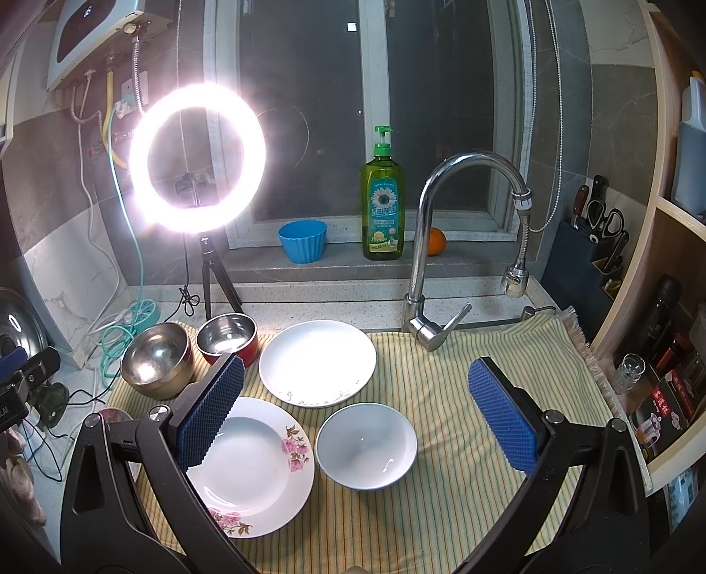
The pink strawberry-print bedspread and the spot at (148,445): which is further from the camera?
no pink strawberry-print bedspread in view
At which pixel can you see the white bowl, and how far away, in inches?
(366,446), 11 inches
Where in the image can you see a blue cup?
(303,241)
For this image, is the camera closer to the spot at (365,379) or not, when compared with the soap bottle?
yes
